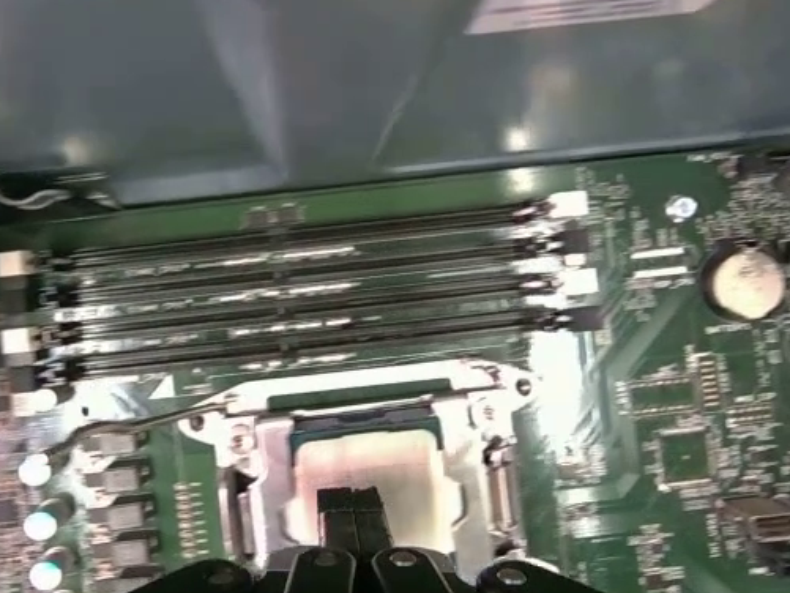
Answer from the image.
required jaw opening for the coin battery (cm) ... 2.3
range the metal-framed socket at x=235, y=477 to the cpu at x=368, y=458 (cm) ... 3.7
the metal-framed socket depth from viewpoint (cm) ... 17.5
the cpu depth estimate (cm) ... 17.1
